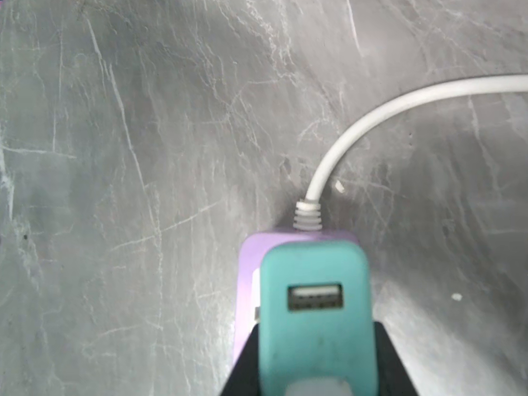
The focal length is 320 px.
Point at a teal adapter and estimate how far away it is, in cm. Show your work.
Pixel: (315, 285)
Edges: (258, 346), (375, 344)
Apparent size = sqrt((375 - 258)^2 + (346 - 344)^2) = 117 px
Physical size ≈ 2.6 cm
Depth = focal length * physical size / apparent size = 320 * 2.6 / 117 = 7.1 cm
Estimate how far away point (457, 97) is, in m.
0.154
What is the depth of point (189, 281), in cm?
17.8
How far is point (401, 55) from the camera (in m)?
0.163
